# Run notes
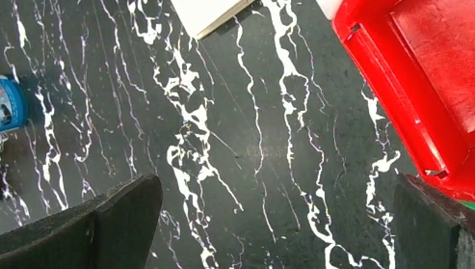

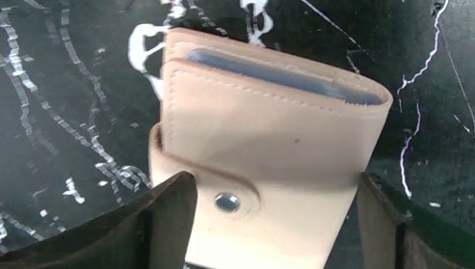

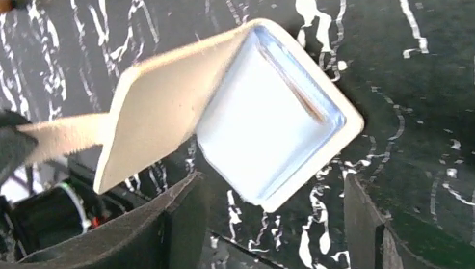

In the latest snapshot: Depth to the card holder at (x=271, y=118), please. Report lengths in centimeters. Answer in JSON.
{"value_cm": 23.1}
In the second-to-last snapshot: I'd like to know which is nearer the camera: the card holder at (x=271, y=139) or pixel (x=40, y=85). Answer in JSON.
{"value": "card holder at (x=271, y=139)"}
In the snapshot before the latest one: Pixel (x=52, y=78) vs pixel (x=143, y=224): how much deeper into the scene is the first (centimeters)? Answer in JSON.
{"value_cm": 7.4}
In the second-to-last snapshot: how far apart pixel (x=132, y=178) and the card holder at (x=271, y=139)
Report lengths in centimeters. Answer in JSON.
{"value_cm": 8.7}
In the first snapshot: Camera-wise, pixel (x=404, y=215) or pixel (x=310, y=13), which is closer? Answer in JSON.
{"value": "pixel (x=404, y=215)"}
